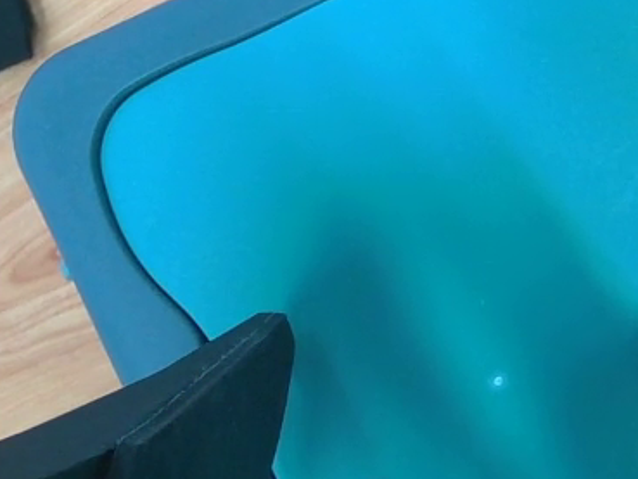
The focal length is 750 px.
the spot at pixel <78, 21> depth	13.6 in
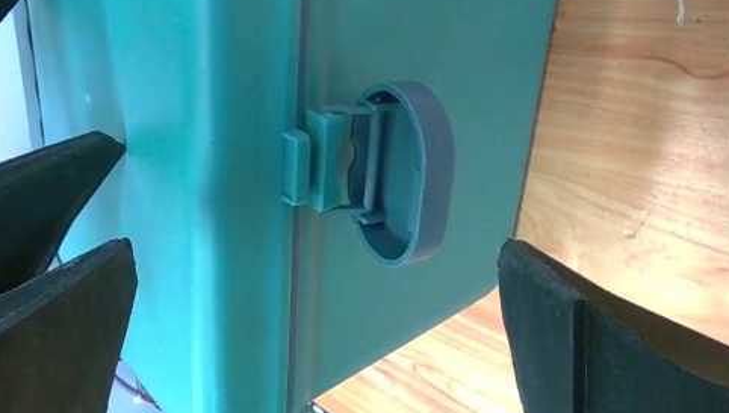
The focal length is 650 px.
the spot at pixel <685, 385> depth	2.8 in
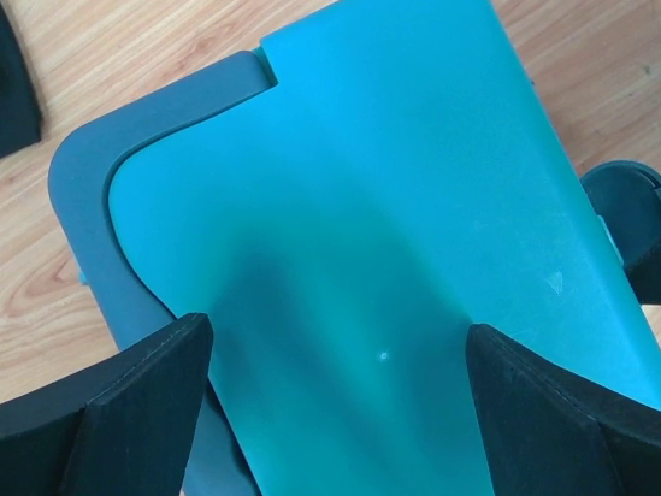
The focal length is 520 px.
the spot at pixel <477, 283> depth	5.9 in
